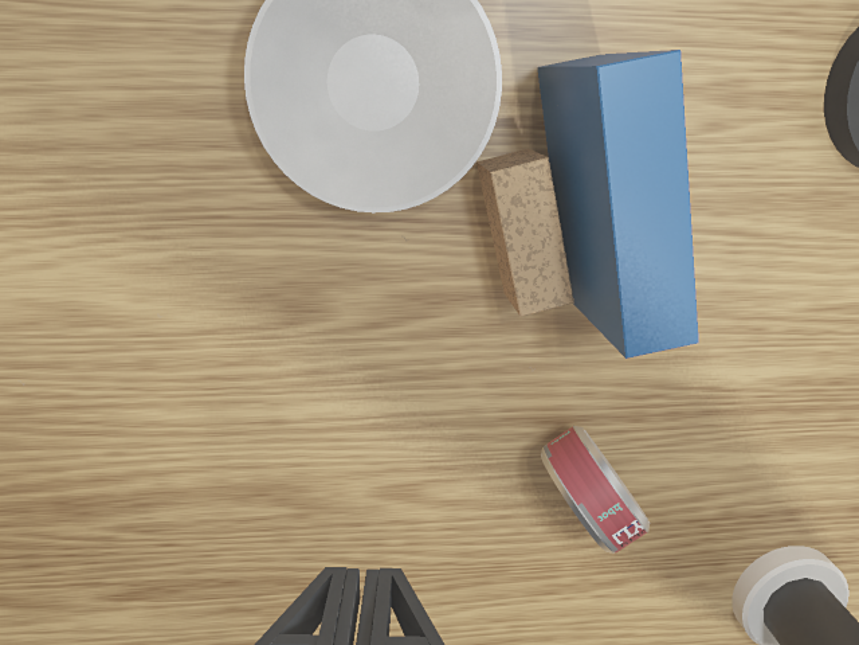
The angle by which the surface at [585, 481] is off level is 45°.
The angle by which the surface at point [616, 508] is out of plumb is 79°.
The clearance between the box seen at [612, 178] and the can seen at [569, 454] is 8.4 cm.
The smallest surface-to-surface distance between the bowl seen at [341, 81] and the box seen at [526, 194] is 0.9 cm.
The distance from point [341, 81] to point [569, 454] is 27.6 cm.
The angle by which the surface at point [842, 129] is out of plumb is 1°.
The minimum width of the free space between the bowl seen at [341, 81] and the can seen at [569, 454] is 18.7 cm.
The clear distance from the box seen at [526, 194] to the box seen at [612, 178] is 0.8 cm.
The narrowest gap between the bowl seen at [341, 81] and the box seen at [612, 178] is 3.0 cm.
